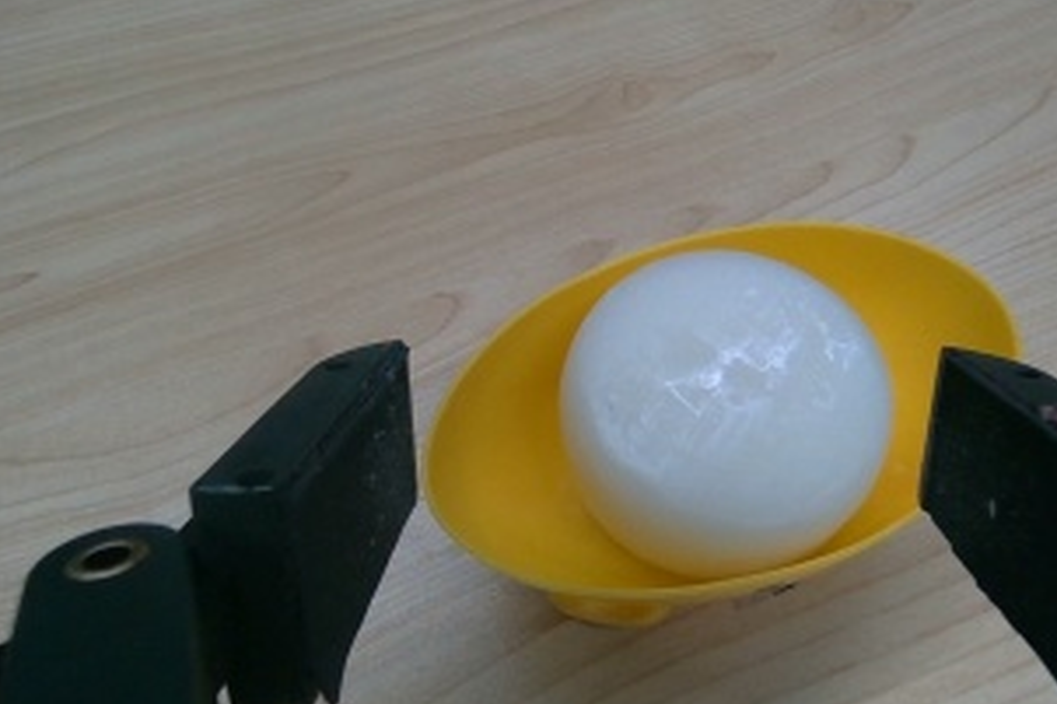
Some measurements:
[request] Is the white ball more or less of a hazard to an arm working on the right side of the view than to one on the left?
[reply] More.
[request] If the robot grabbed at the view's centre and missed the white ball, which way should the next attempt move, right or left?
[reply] Right.
